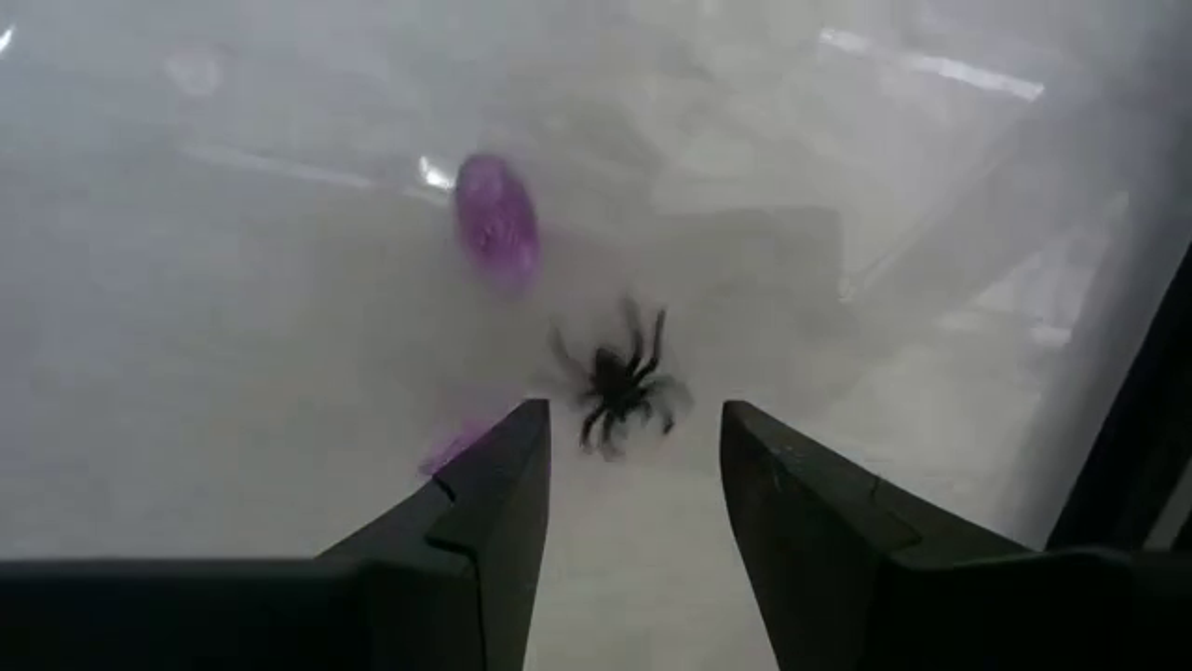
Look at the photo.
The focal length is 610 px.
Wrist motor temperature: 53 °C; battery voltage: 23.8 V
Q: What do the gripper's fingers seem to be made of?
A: They look like they are made of dark, hard plastic.
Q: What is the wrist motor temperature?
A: The wrist motor temperature is 53 °C.
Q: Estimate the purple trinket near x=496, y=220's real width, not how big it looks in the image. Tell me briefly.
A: 0.016 m or so.
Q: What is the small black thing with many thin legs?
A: It looks like a spider, possibly a toy one.
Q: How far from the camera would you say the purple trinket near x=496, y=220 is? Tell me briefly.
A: Somewhere near 0.123 m.
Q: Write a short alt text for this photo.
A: A robot gripper reaches over a pale, shiny surface with a small dark object and purple items on it.
